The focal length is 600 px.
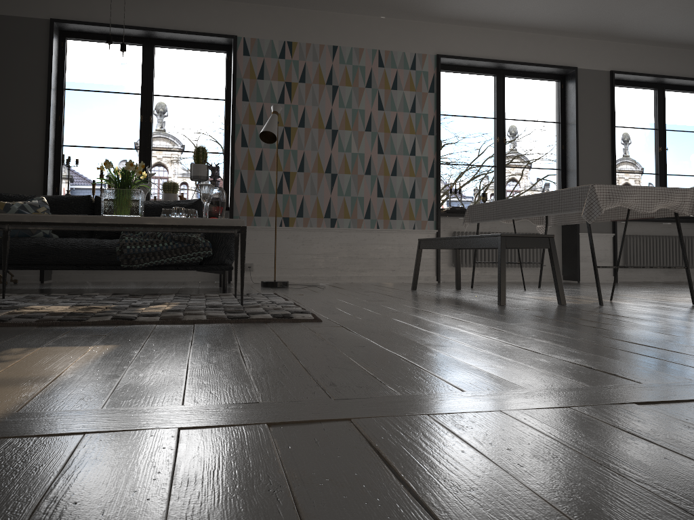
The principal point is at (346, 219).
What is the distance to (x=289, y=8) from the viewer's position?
6556 mm

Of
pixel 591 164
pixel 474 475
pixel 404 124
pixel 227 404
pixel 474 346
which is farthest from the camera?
pixel 591 164

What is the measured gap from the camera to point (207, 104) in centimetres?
3678

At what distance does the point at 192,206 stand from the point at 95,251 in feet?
3.25

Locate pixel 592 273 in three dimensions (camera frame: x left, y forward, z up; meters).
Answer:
(-2.97, 7.24, -0.66)

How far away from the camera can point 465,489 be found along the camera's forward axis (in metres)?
0.81

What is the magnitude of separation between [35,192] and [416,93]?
13.6 feet

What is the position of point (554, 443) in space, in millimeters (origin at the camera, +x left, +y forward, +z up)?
(-352, 1017, -381)

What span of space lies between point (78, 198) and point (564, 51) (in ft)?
18.9

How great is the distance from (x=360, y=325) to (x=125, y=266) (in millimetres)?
2420

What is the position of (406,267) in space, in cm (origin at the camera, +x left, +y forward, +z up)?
(-67, 670, -54)

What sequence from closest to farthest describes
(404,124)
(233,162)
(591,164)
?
(233,162), (404,124), (591,164)

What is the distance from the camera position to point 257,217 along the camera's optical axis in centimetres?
635

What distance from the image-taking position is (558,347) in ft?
6.82

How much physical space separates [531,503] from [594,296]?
436cm

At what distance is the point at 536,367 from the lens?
1701 millimetres

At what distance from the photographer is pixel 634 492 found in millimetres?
810

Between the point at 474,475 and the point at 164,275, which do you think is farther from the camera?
the point at 164,275

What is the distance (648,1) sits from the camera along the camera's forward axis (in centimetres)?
629

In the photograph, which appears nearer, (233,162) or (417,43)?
(233,162)

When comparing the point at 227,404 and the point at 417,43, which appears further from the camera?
the point at 417,43

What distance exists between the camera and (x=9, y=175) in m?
5.82

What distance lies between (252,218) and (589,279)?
4.09 metres
